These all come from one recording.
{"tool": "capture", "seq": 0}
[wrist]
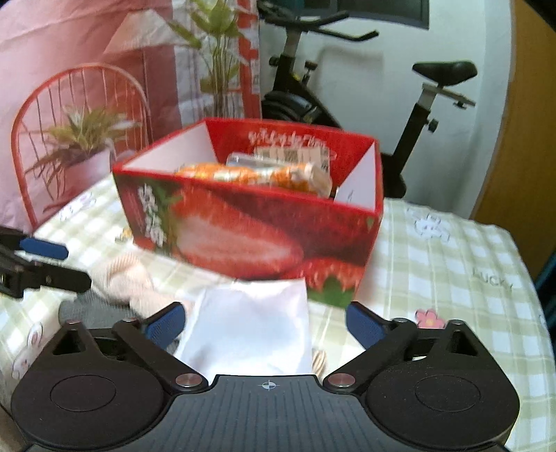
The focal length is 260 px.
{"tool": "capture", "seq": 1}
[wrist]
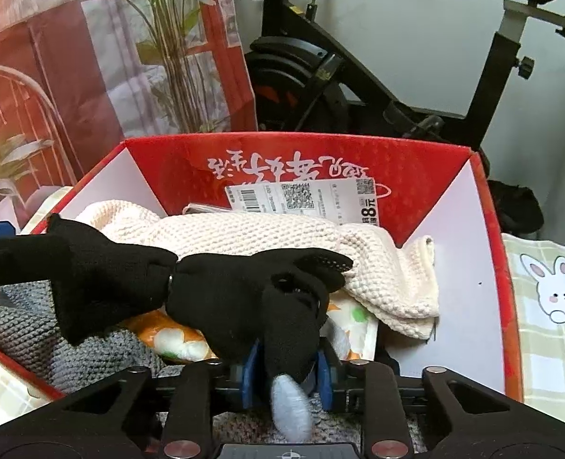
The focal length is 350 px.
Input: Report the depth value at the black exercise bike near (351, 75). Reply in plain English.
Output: The camera is separated from the black exercise bike near (351, 75) by 0.854 meters.
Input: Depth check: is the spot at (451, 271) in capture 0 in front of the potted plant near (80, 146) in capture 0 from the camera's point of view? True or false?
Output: true
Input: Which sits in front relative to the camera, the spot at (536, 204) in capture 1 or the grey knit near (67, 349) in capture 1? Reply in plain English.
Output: Of the two, the spot at (536, 204) in capture 1 and the grey knit near (67, 349) in capture 1, the one nearest the camera is the grey knit near (67, 349) in capture 1.
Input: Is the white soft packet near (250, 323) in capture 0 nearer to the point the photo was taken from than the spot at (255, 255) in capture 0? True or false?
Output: true
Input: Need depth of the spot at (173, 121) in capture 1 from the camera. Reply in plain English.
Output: The spot at (173, 121) in capture 1 has a depth from the camera of 0.745 meters.
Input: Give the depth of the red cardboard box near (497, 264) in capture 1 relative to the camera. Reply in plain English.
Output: The red cardboard box near (497, 264) in capture 1 lies at roughly 0.147 meters from the camera.
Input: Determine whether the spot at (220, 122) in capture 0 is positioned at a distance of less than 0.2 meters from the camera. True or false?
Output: false
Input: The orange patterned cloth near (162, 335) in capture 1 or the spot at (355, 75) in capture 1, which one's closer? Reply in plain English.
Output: In the comparison between the spot at (355, 75) in capture 1 and the orange patterned cloth near (162, 335) in capture 1, the closer to the camera is the orange patterned cloth near (162, 335) in capture 1.
